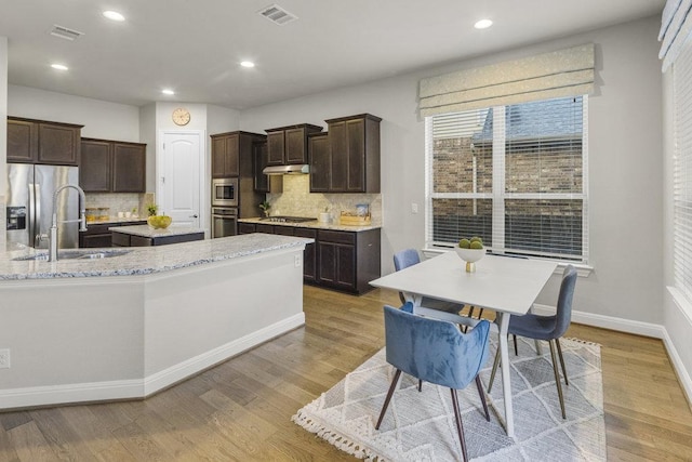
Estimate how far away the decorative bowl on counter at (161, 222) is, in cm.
436.7
